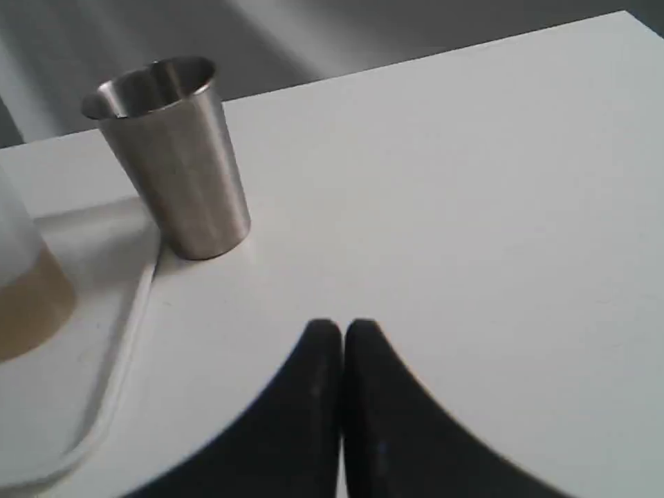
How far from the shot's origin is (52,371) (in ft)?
1.240

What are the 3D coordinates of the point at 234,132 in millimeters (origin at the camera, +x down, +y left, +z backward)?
(-114, 95, -603)

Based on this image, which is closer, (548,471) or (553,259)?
(548,471)

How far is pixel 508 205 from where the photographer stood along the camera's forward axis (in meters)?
0.430

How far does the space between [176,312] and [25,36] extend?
0.819 m

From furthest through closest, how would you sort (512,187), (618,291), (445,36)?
(445,36) → (512,187) → (618,291)

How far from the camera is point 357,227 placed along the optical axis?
441mm

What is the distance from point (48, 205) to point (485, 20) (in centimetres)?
81.8

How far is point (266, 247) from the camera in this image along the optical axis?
0.440 metres

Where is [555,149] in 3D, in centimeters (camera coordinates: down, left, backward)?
(-7.6, -17.1, -47.4)

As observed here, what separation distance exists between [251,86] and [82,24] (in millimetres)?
291

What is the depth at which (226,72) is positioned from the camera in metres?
1.097

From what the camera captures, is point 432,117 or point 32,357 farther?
point 432,117

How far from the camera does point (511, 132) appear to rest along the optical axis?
506 millimetres

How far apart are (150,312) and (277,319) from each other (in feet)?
0.292

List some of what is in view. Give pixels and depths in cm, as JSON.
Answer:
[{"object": "tray", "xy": [115, 373], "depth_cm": 36.2}, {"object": "steel cup", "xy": [177, 160], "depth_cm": 38.9}]

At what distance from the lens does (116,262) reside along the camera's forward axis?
46.2cm

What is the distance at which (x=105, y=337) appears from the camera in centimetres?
39.4
